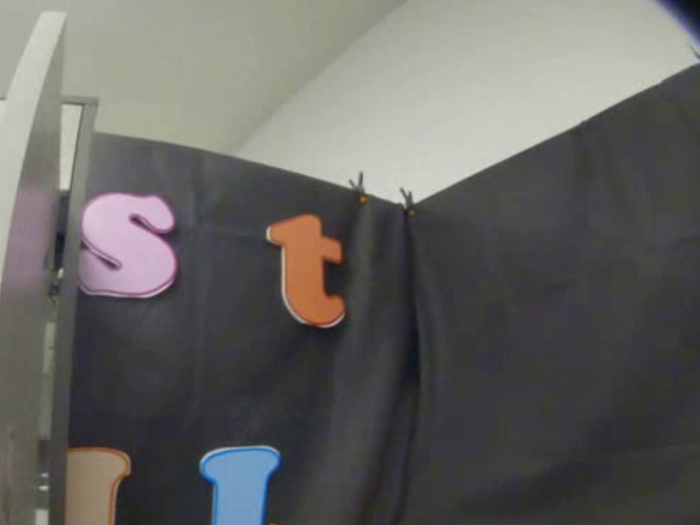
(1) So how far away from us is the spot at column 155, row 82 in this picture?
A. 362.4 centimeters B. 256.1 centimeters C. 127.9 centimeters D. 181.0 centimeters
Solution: D
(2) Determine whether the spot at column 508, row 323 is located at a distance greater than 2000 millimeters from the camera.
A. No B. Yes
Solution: A
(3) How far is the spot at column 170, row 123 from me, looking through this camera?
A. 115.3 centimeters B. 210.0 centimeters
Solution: B
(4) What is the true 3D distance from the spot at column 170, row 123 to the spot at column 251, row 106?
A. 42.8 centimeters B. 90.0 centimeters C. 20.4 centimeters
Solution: A
